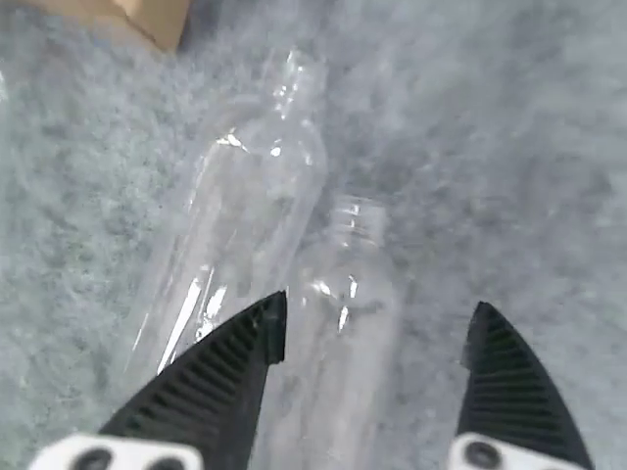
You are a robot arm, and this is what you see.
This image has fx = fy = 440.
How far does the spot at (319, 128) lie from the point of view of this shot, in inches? about 6.4in
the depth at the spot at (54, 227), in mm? about 158mm
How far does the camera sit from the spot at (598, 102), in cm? about 17.6cm
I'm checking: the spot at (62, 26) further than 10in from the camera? nope
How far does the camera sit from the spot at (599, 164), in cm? about 18.2cm
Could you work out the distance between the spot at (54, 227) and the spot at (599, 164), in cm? about 21.2cm
